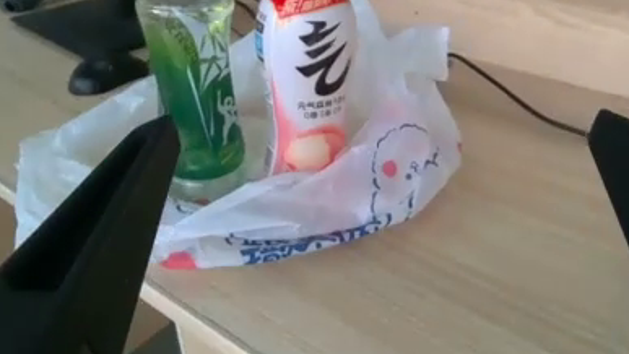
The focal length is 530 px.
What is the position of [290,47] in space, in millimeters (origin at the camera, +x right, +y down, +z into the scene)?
(-14, -76, 311)

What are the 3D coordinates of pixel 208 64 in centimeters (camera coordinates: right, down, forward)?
(-6.4, -7.0, 32.7)

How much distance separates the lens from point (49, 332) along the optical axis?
0.232 feet

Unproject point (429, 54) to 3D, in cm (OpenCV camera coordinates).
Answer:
(10.3, -10.9, 46.2)

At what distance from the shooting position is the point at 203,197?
36.6cm

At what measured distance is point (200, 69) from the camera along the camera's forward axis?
328 millimetres

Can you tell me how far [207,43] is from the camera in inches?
12.59

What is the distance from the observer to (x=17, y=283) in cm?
7.9

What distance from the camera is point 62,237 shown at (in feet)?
0.286

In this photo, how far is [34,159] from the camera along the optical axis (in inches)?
13.70

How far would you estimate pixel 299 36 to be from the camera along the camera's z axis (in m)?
0.306

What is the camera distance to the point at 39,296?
7.6 centimetres
